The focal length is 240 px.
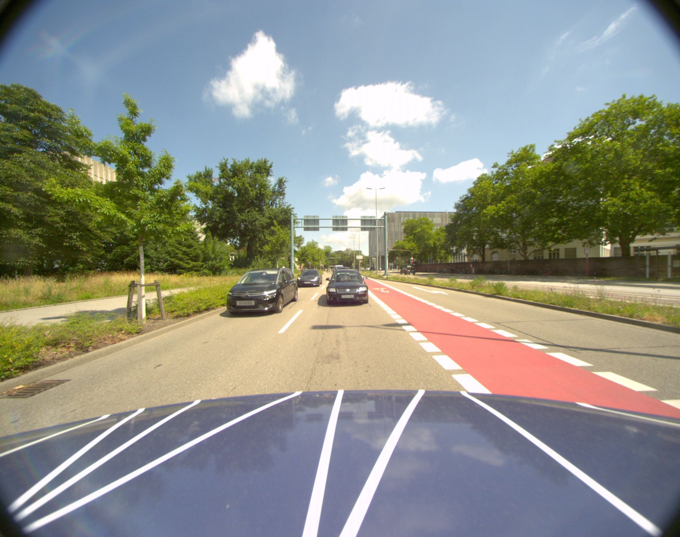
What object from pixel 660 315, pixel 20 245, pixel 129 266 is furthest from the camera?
pixel 129 266

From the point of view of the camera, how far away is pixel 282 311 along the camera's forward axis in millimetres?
9306

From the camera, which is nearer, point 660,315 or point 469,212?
point 660,315

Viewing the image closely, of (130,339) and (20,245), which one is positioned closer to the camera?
(130,339)

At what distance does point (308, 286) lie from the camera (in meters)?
20.9

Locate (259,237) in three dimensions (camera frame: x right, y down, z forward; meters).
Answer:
(-12.17, -4.97, 35.68)

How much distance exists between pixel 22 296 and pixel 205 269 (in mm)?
16878

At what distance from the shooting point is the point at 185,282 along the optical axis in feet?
60.0

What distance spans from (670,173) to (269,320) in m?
33.0

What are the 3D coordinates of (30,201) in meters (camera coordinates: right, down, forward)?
(-15.55, -3.46, 11.92)

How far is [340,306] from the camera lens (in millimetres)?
10270

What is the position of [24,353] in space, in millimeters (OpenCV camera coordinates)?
(-4421, 1153, 3331)

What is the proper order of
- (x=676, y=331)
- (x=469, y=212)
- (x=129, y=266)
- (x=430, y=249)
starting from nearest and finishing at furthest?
1. (x=676, y=331)
2. (x=129, y=266)
3. (x=469, y=212)
4. (x=430, y=249)

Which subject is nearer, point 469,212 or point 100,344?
point 100,344

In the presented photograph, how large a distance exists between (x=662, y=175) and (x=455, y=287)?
22128 millimetres

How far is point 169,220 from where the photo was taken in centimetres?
721

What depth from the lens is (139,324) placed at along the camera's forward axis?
620 centimetres

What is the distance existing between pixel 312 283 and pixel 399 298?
8853mm

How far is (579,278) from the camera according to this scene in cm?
2358

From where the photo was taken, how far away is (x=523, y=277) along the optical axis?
30180mm

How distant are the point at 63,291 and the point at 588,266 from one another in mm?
39318

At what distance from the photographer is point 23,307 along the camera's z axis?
8673mm

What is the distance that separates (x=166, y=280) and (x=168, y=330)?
14071mm
